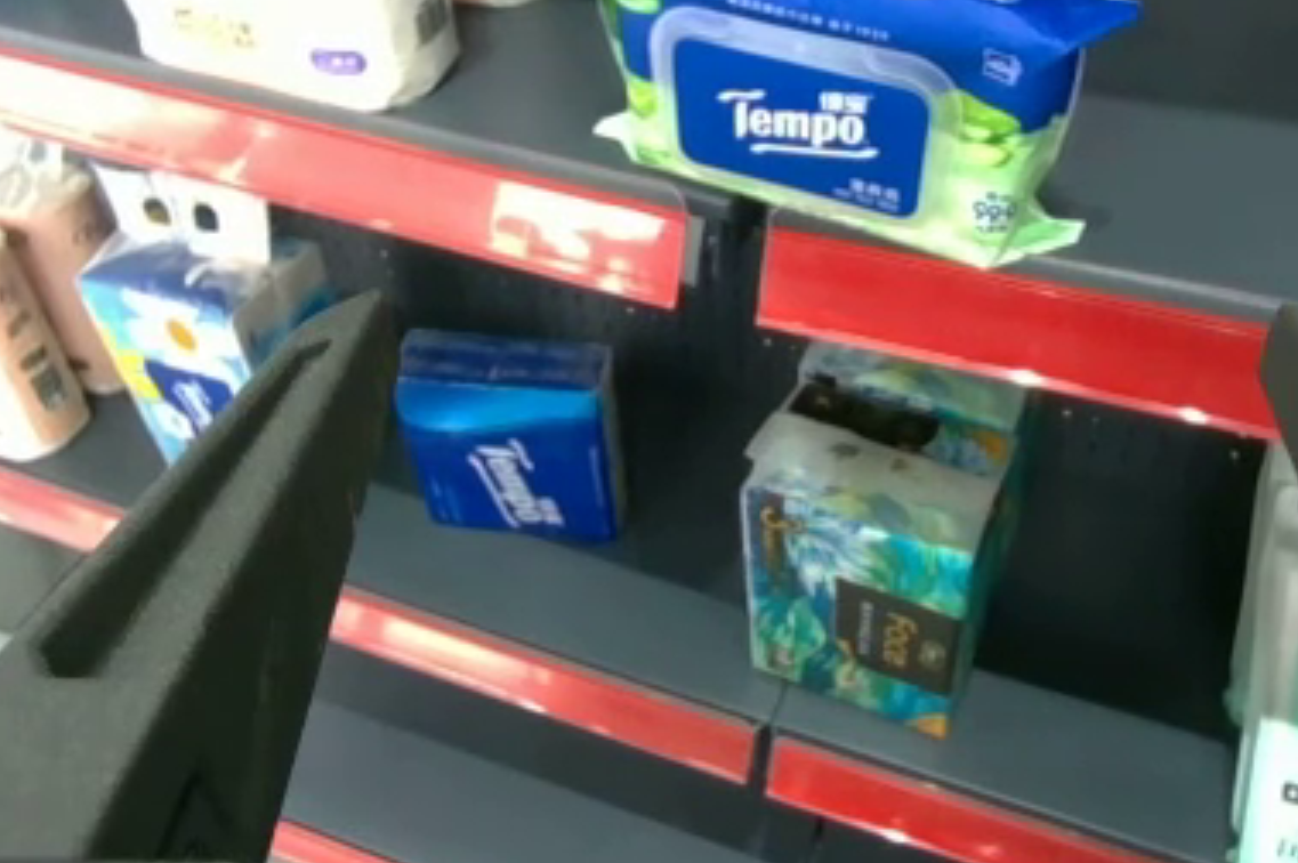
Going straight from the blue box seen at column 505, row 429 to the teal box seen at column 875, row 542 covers 24.3 cm.
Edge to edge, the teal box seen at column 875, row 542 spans 12.9 cm.
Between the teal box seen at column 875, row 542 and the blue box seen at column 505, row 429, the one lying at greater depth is the blue box.
